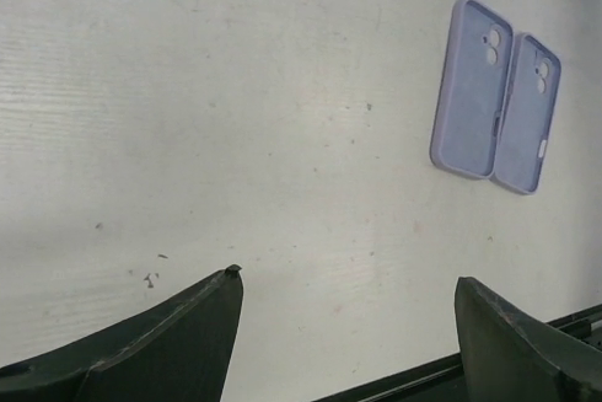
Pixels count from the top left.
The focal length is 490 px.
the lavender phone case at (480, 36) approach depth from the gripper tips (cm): 33.4
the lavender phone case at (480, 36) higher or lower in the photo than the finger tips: higher
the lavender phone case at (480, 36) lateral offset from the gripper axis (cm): right: 10.8
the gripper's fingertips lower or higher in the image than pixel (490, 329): higher
